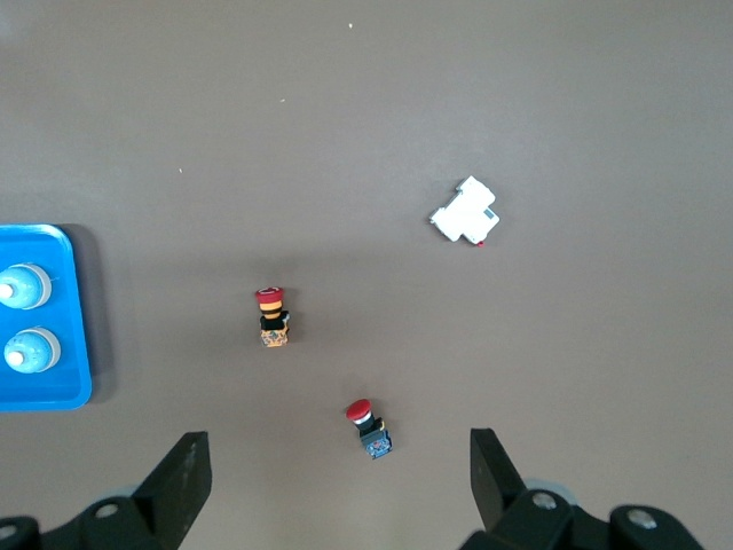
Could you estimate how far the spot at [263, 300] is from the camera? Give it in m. 0.592 m
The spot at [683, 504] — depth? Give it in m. 0.658 m
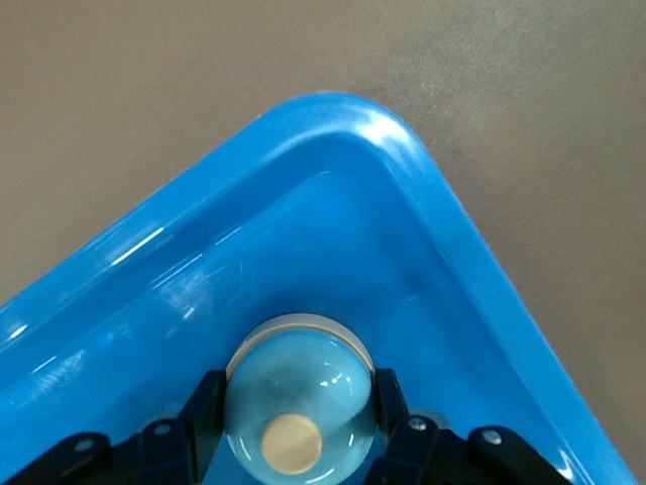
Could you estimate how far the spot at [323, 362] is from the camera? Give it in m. 0.134 m
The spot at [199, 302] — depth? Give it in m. 0.168 m
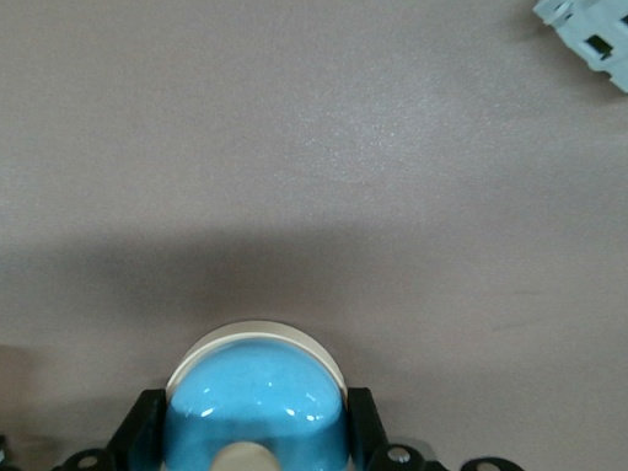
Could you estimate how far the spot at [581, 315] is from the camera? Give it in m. 0.166 m
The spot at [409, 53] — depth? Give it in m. 0.158 m
